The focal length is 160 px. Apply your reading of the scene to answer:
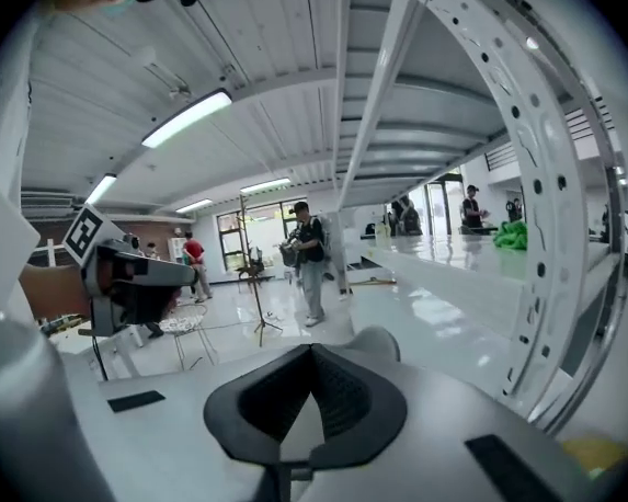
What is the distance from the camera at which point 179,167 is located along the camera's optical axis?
7.964 ft

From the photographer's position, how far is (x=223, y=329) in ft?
6.99

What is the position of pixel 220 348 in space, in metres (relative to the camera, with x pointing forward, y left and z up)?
(1.689, 1.151, -1.173)

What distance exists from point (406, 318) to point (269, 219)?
4.18m

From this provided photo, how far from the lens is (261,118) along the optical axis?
1.97 m

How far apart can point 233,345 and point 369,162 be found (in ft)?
7.36

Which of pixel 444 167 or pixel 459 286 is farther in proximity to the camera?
pixel 444 167

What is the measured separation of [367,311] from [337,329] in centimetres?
112.2

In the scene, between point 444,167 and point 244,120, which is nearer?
point 444,167

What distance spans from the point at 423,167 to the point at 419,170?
56mm

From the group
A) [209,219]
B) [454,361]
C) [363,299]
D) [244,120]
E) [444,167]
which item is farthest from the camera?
[209,219]

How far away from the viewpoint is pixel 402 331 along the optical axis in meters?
0.68

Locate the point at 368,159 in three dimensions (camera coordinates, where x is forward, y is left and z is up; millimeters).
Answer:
(728, -261, 445)

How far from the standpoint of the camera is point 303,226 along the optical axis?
2.14 metres

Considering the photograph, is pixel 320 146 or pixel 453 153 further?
pixel 320 146

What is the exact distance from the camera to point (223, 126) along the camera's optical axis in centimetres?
189.5

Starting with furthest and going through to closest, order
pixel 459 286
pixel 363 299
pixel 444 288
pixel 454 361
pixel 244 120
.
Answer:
pixel 244 120
pixel 363 299
pixel 454 361
pixel 444 288
pixel 459 286

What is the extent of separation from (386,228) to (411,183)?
632 mm

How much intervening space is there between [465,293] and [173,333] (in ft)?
6.29

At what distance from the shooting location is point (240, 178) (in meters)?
3.27

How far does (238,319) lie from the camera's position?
2.41 m

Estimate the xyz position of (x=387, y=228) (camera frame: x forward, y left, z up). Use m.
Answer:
(1.722, -0.804, 0.253)

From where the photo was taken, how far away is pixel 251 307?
2867mm
